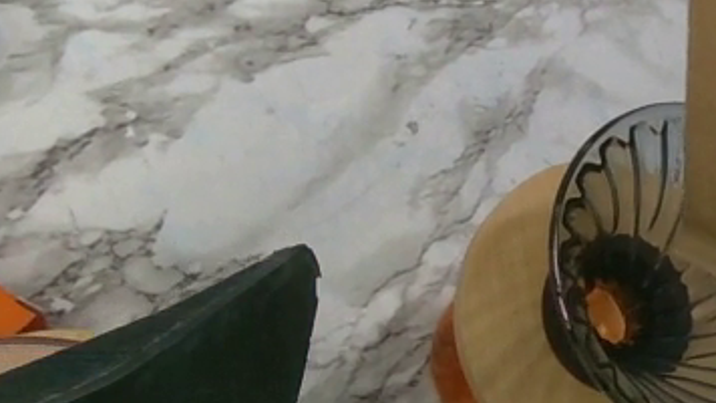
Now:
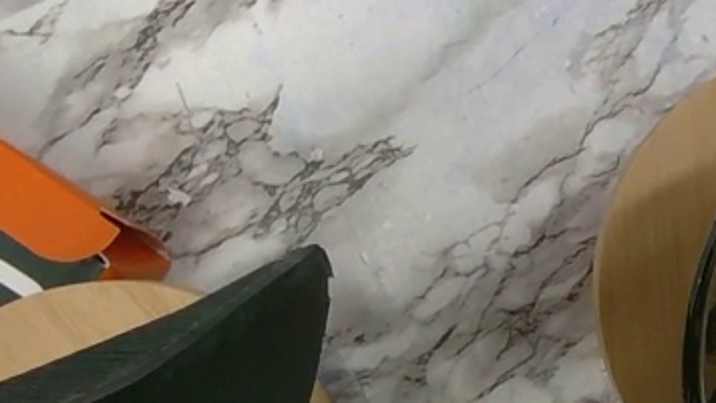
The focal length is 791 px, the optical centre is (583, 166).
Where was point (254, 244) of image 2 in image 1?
hidden
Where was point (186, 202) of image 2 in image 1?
[68, 309]
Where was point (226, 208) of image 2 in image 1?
[107, 314]
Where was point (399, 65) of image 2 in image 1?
[270, 196]
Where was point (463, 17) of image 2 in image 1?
[324, 160]
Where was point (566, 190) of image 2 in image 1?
[407, 296]
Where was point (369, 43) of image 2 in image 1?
[244, 178]
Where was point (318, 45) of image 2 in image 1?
[201, 178]
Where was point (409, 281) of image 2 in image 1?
hidden
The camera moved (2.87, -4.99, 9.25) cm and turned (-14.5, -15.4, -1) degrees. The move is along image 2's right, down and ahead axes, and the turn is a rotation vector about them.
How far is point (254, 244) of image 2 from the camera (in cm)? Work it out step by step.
In image 1: hidden, so can't triangulate
Depth by eye ~ 31.1 cm
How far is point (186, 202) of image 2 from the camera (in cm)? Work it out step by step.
In image 1: (68, 309)
Lens distortion: too large to triangulate
Depth by eye ~ 31.0 cm
